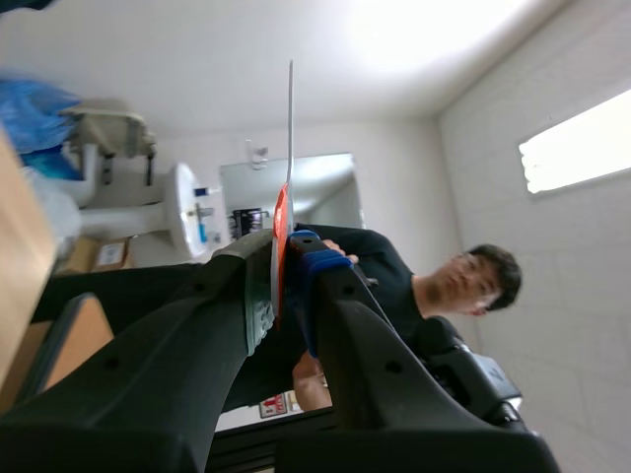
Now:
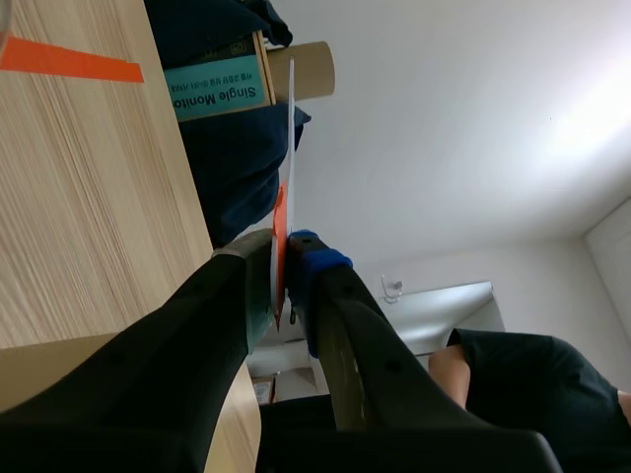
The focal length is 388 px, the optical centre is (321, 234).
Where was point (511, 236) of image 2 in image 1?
[375, 109]
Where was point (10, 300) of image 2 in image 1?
out of view
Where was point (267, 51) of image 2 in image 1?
out of view
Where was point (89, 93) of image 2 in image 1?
out of view
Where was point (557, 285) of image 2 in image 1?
[409, 161]
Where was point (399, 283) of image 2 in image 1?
[265, 149]
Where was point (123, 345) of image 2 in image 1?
on the gripper
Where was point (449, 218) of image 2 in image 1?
[317, 81]
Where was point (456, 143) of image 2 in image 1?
out of view
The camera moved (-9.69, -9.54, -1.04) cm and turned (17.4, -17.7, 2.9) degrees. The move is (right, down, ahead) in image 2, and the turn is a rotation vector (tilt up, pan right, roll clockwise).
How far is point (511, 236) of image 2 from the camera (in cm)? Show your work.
Same point in image 1: (375, 109)
Lens distortion: small
Without the rotation = (375, 109) rotated by (-17.4, 17.7, -2.9) degrees = (497, 220)
Shift in y = 220 - 236 = -16 px
Pixels from centre = 220 - 234 = -14 px
Depth = (focal length × move down - pixels from centre × move ahead) / shift = (388 × (-9.54) - (-14) × (-1.04)) / (-16) = (-3701.52 - 14.56) / (-16) = -3716.08 / (-16) = 232.3 cm
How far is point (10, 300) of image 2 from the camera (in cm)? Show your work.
Same point in image 1: out of view, so can't triangulate
Estimated depth ≈ 20.1 cm
